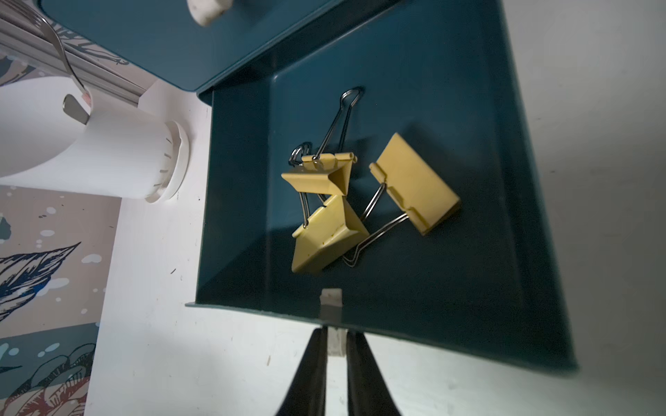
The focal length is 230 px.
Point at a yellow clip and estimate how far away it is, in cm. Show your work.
Position in the image: (417, 189)
Endpoints: (381, 153), (443, 219)
Span in the image = √((443 − 381)² + (219 − 153)²) = 91 px
Actual span ≈ 4.9 cm
Depth = focal length × actual span / span in the image = 230 × 4.9 / 91 = 12.4 cm
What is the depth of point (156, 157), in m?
0.30
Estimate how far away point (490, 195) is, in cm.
12.4
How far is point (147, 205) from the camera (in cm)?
38.8
